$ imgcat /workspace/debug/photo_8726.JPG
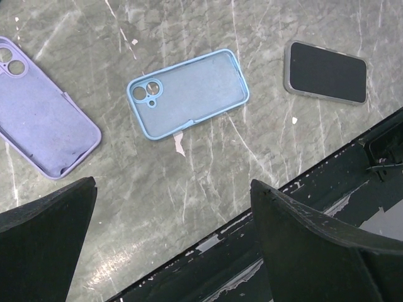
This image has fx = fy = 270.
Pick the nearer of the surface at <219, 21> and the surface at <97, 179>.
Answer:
the surface at <97, 179>
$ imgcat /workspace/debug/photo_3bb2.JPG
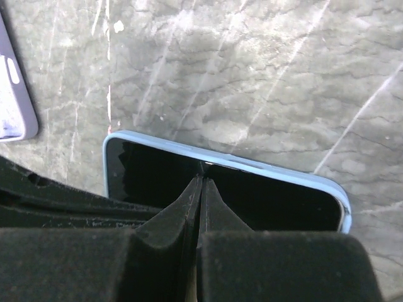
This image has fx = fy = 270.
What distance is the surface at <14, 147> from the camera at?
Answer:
about 10.3 inches
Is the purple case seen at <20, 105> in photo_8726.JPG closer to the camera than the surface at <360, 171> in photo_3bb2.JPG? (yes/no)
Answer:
no
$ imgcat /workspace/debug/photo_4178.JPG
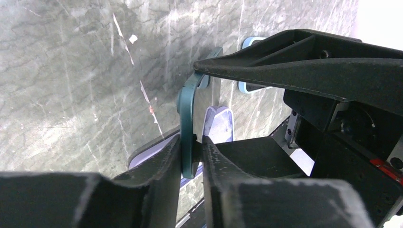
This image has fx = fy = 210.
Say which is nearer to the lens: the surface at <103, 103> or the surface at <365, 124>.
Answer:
the surface at <365, 124>
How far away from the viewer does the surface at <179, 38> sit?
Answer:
about 8.1 inches
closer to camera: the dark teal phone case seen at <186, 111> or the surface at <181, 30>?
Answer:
the dark teal phone case seen at <186, 111>
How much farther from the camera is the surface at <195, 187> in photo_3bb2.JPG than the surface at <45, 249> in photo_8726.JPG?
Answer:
1.3 inches
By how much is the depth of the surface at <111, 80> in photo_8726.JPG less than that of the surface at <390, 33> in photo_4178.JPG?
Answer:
8.7 inches
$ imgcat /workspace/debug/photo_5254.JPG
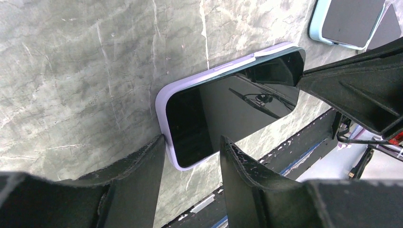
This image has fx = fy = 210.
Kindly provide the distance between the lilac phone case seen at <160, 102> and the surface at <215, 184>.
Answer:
about 5.3 inches
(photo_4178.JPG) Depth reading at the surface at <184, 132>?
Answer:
about 4.7 inches
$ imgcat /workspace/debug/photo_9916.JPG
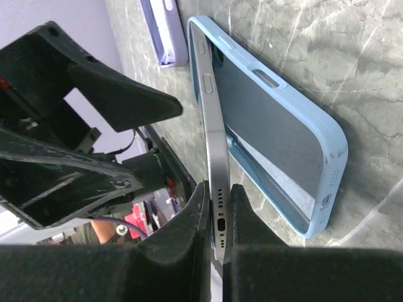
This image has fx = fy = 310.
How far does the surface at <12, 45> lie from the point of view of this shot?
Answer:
about 9.4 inches
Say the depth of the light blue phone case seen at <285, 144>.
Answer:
about 6.0 inches
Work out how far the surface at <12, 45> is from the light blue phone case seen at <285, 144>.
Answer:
about 8.2 inches
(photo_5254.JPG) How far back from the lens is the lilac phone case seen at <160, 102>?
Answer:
about 5.3 inches
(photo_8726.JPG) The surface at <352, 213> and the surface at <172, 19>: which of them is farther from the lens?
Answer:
the surface at <352, 213>
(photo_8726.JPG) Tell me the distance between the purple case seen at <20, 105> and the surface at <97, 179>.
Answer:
about 4.4 inches
